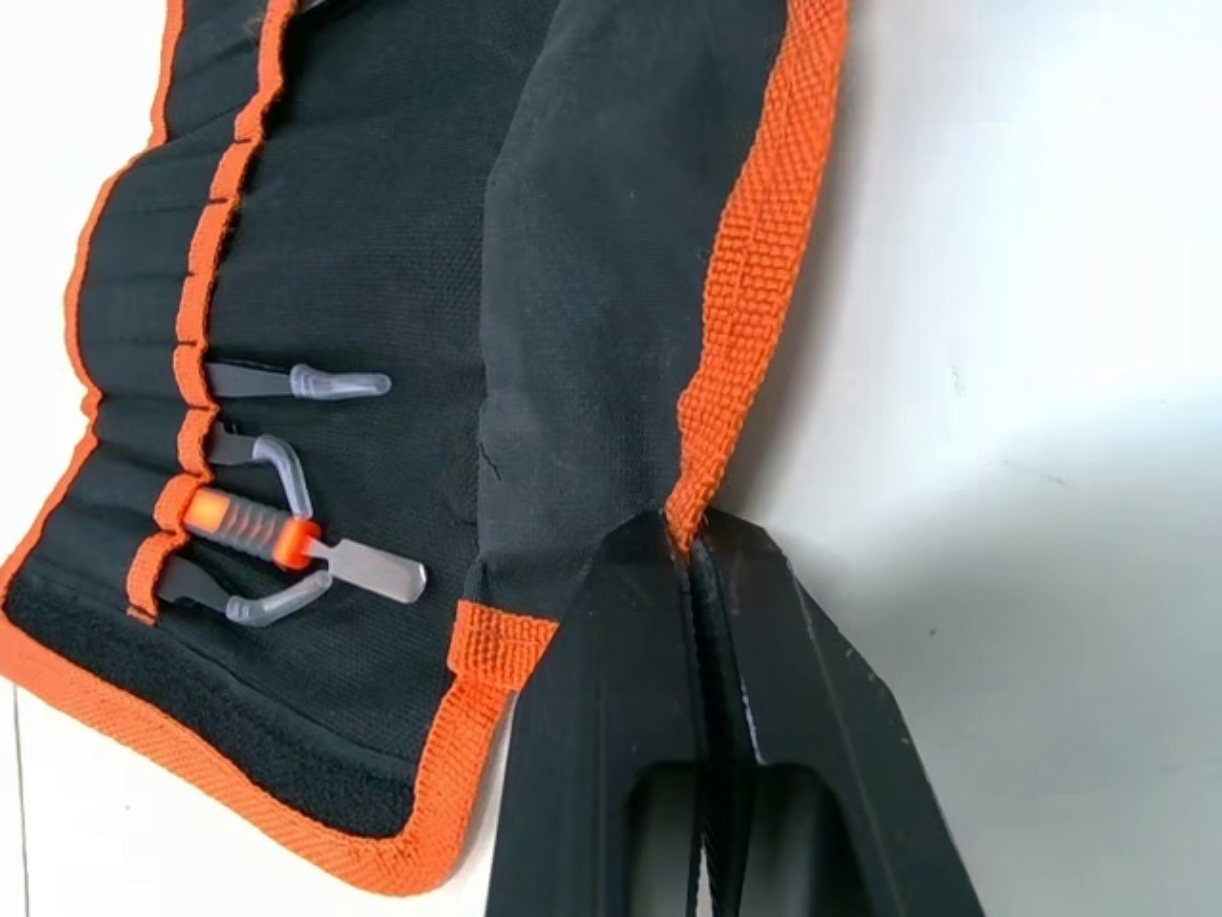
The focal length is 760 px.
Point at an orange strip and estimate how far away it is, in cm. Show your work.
Location: (770, 209)
Edges: (711, 261), (794, 283)
Apparent span = √((794 - 711)² + (283 - 261)²) = 86 px
True span ≈ 1.1 cm
Distance from the camera = focal length × true span / apparent span = 760 × 1.1 / 86 = 9.7 cm
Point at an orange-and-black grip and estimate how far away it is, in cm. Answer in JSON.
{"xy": [249, 526], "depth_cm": 14.7}
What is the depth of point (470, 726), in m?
0.11
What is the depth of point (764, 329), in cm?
9.0
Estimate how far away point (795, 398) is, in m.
0.09
